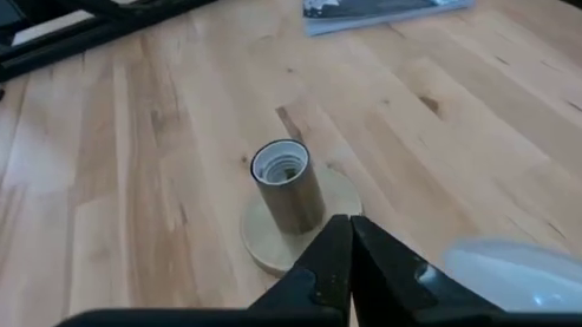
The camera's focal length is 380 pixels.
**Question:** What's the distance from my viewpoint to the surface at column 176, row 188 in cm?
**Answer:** 36.9 cm from the camera.

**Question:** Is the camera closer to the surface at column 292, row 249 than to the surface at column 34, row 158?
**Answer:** Yes.

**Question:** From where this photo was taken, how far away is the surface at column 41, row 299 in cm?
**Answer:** Roughly 32.1 cm.

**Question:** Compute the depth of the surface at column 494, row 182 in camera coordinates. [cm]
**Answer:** About 29.0 cm.

